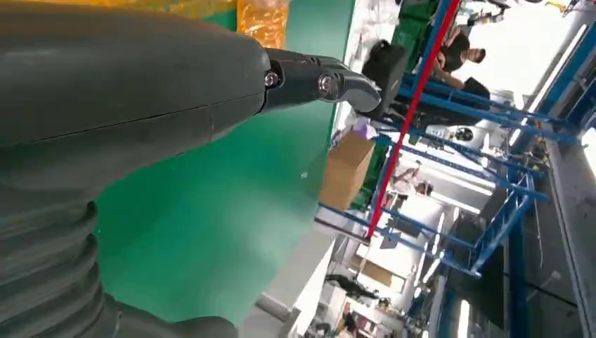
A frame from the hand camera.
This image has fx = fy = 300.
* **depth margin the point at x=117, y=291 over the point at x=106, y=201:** 6.9 cm
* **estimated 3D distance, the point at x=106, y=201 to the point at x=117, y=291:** 14.9 cm
